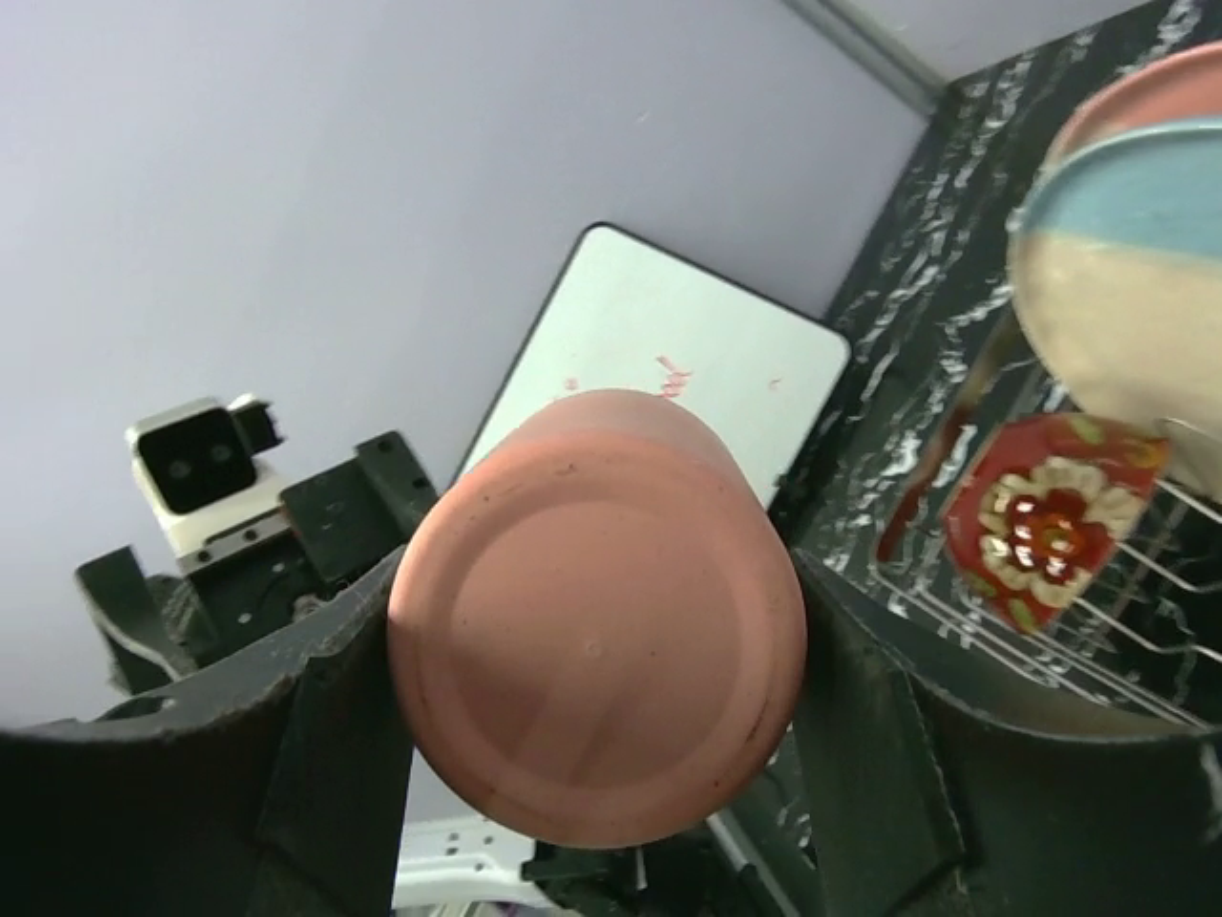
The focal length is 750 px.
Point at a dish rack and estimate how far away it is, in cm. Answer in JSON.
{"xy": [1135, 648], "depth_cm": 38.5}
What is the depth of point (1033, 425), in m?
0.354
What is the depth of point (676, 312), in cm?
73.3
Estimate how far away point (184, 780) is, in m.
0.064
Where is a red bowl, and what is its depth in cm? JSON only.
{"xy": [1058, 488], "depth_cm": 32.5}
